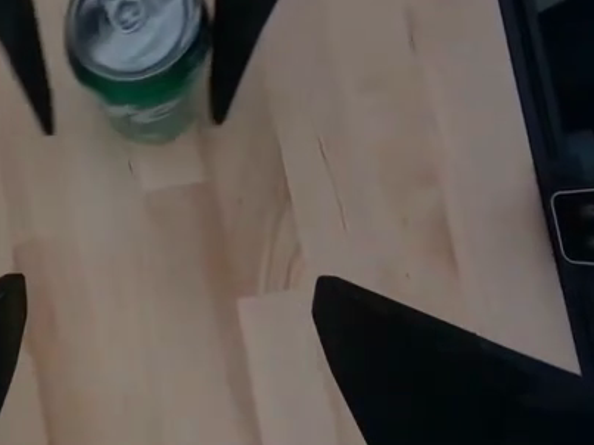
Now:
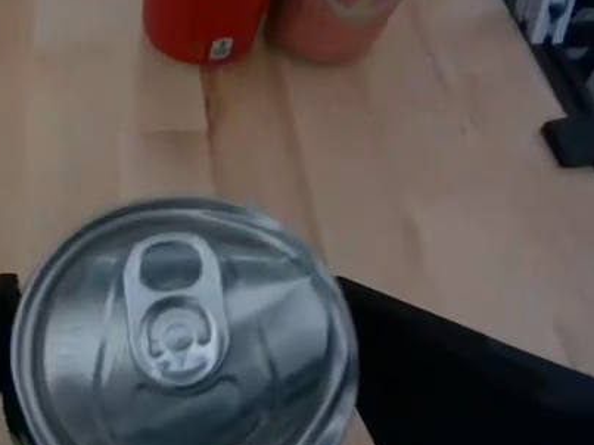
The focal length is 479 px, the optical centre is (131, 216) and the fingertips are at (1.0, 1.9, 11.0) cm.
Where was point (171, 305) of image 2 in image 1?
[125, 4]
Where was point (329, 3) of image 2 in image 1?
out of view
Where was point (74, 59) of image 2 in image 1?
out of view
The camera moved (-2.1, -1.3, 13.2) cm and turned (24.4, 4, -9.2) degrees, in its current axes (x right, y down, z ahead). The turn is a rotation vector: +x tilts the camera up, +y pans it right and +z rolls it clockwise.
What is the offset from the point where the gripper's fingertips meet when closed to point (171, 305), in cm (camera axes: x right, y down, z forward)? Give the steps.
Same point in image 1: (125, 4)
Lens distortion: small
Without the rotation = (125, 4) rotated by (-24.4, -4, 9.2) degrees = (109, 219)
Parallax in y = 219 - 305 = -86 px
Pixels from centre = 219 - 216 = 3 px
Depth = (focal length · move down - pixels from centre · move ahead) / parallax = (479 · (-1.3) - 3 · 13.2) / (-86) = (-622.7 - 39.6) / (-86) = -662.3 / (-86) = 7.7 cm
Right of the camera = (x - centre x) · depth / focal length = (171 - 131) · 7.7 / 479 = 0.6 cm
Down from the camera = (y - centre y) · depth / focal length = (305 - 216) · 7.7 / 479 = 1.4 cm
Offset = (right, down, depth) - fingertips = (0.6, 1.4, 7.7) - (1.0, 1.9, 11.0) = (-0.4, -0.5, -3.3) cm
Between the fingers? maybe
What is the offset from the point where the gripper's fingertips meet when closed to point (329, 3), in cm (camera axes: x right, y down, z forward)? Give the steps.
Same point in image 1: out of view, so can't triangulate
Depth by eye ≈ 22.7 cm
Right of the camera ≈ 9.5 cm
Down from the camera ≈ -10.2 cm
Offset = (right, down, depth) - fingertips = (9.5, -10.2, 22.7) - (1.0, 1.9, 11.0) = (8.5, -12.1, 11.7) cm
Between the fingers? no
